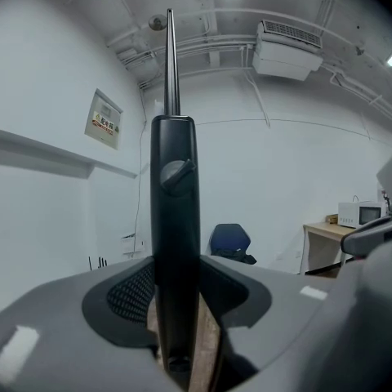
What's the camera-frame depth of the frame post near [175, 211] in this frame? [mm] 95 millimetres.
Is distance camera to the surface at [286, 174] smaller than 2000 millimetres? Yes.
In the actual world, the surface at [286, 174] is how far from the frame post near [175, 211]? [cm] 182.2 centimetres.
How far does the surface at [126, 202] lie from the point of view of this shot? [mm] 1349 millimetres.
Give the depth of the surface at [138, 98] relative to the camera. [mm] 1518 millimetres.
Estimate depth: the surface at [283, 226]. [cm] 142.9 centimetres.
